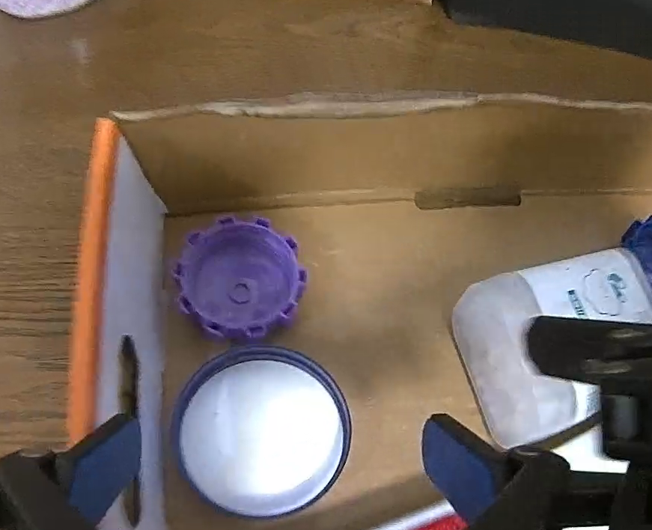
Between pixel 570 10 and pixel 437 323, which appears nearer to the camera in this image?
pixel 437 323

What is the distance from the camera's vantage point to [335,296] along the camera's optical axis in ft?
0.781

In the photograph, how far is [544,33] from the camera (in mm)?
351

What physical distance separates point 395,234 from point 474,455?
154 mm

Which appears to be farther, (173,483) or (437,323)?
(437,323)

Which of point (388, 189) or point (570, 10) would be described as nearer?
point (388, 189)

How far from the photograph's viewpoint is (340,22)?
1.103ft

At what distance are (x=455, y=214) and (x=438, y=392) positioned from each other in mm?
88

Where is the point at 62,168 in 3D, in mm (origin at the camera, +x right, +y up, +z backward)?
(-136, 52, -266)

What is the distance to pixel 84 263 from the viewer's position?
161 millimetres

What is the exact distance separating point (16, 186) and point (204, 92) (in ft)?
0.379

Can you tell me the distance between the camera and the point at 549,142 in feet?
0.783

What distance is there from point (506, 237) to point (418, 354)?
7.6 centimetres

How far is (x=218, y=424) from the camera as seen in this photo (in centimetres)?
20.2

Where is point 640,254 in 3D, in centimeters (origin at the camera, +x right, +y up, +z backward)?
(15.3, 0.6, -24.1)

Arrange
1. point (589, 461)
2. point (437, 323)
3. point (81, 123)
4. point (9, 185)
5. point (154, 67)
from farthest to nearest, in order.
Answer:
point (154, 67) > point (81, 123) > point (9, 185) > point (437, 323) > point (589, 461)

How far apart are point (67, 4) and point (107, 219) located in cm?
24.6

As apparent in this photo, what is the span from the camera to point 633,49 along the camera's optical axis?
0.352m

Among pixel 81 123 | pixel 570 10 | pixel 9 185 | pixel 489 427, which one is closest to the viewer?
pixel 489 427

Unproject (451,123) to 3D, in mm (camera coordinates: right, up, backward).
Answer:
(52, 59, -223)

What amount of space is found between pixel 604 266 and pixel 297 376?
13.2cm

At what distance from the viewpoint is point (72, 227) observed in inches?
9.80

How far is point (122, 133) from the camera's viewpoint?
0.640 feet
